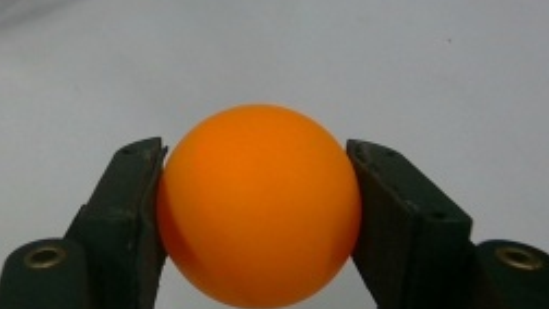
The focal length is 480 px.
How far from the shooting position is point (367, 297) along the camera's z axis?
7.78 inches

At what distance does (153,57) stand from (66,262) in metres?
0.194

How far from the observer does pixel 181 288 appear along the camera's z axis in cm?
18.7

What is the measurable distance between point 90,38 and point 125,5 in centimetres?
3.0

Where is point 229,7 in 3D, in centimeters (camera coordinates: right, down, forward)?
(-2.6, -8.3, 26.5)

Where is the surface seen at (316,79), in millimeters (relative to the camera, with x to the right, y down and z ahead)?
(21, -39, 248)

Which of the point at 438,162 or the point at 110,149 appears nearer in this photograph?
the point at 110,149

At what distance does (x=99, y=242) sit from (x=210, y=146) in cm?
2.3

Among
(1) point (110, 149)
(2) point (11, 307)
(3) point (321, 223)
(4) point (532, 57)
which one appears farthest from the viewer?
(4) point (532, 57)

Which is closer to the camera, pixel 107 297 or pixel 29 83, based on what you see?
pixel 107 297

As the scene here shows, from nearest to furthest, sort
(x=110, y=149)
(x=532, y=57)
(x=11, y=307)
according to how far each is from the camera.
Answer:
(x=11, y=307)
(x=110, y=149)
(x=532, y=57)

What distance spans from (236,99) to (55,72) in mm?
93

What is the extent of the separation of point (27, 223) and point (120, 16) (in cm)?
12.4

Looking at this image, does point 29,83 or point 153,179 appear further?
point 29,83

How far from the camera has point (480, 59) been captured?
0.885ft

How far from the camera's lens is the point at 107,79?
9.06 inches

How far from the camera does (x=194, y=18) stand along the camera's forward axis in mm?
257

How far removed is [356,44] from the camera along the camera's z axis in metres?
0.263

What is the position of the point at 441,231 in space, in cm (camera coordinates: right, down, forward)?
(2.4, 1.1, 7.2)

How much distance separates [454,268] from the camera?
0.075m

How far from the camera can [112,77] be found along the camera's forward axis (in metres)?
0.231

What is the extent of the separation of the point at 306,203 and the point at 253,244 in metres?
0.010

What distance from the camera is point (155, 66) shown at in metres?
0.238
